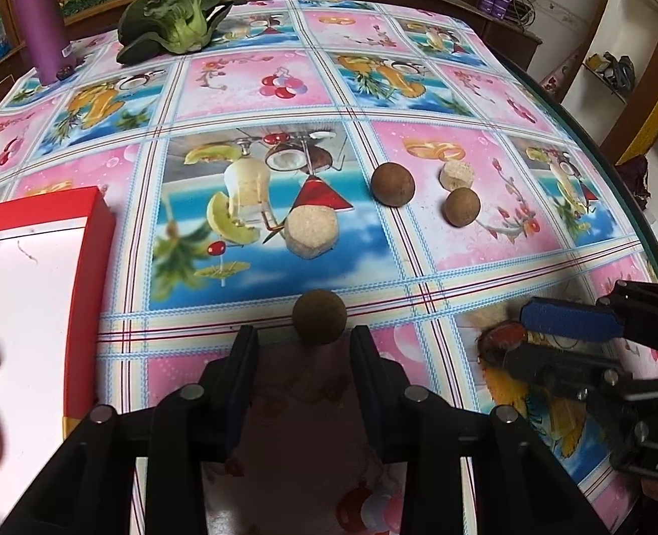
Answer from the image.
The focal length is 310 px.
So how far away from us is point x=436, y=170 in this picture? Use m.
The distance from the camera to point x=436, y=170 is 0.190 m.
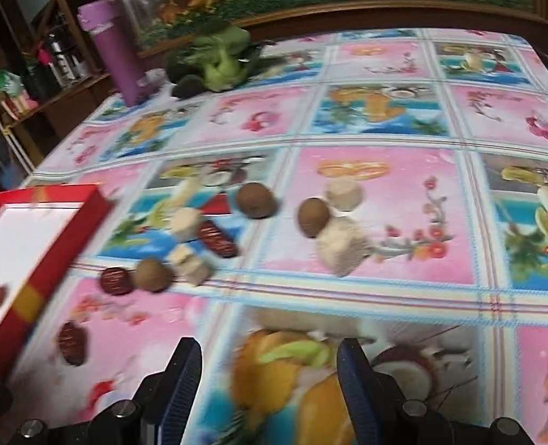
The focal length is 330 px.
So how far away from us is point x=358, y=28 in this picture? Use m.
The distance from the camera to point x=358, y=28 is 1.018 m.
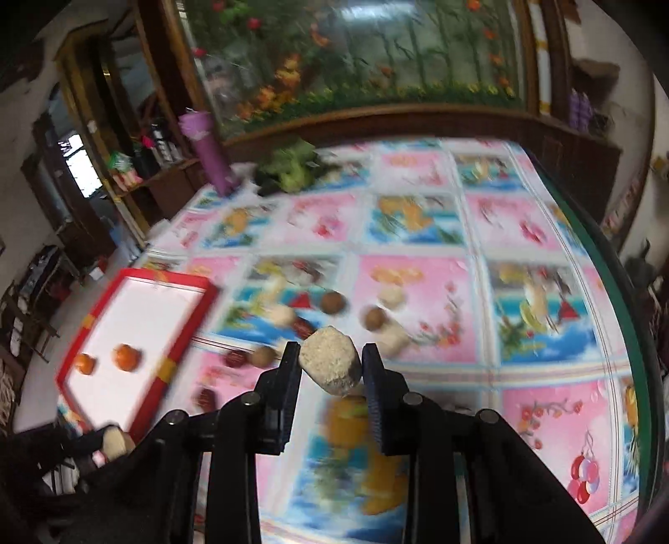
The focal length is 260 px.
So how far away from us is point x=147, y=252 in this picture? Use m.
The distance from the camera to point x=147, y=252 is 0.424 m.
